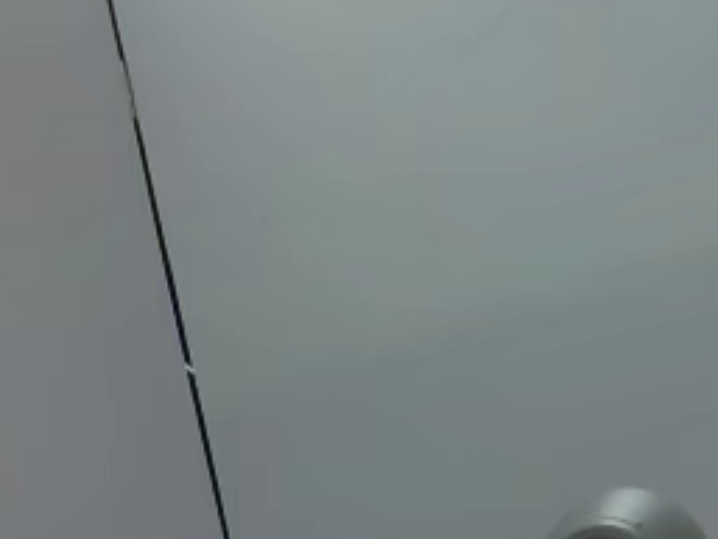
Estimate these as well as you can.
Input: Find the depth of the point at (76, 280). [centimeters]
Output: Its depth is about 96.7 cm.
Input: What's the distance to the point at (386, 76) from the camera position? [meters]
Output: The camera is 1.082 m from the point at (386, 76).
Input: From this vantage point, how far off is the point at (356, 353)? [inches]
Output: 40.5 in from the camera.
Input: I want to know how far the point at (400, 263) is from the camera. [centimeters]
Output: Roughly 103.4 cm from the viewpoint.
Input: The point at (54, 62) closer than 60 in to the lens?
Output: yep
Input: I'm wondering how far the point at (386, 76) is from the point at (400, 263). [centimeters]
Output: Around 12.8 cm, point to point.
